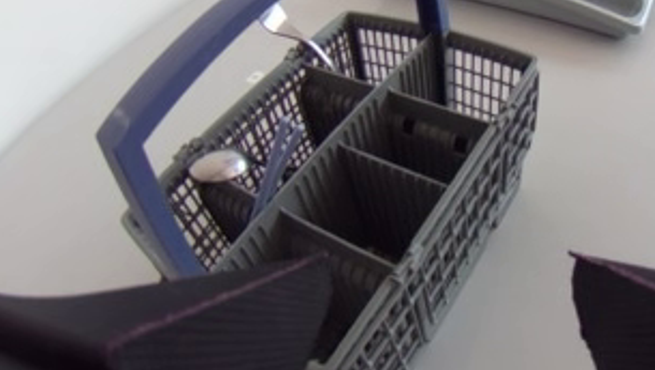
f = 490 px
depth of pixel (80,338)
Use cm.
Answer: 4.9 cm from the camera.
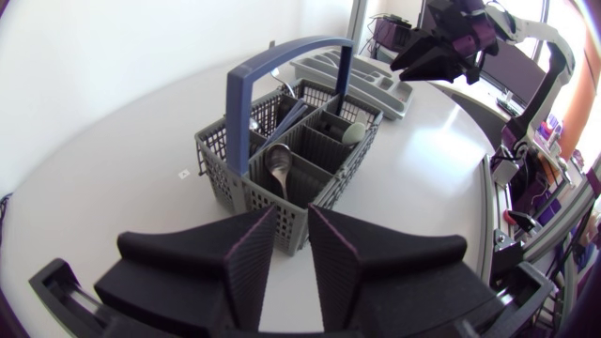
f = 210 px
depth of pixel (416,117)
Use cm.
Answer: 54.6 cm from the camera.
